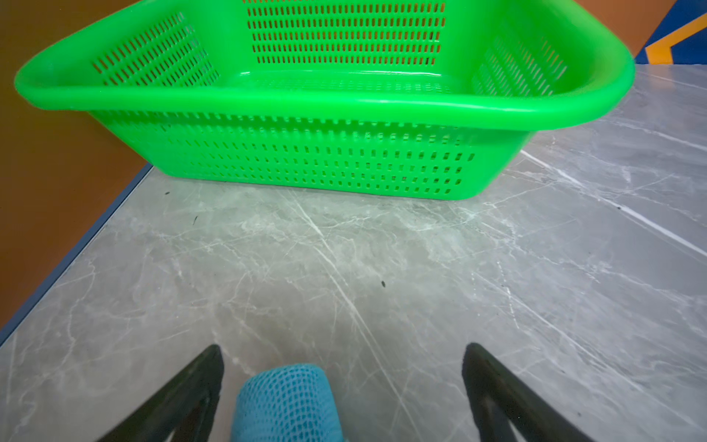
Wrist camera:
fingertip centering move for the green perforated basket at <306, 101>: 2 cm to the left, 8 cm up.
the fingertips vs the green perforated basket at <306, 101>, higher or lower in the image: Lower.
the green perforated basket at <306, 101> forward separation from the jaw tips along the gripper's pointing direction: 6 cm.
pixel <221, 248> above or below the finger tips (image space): Above.
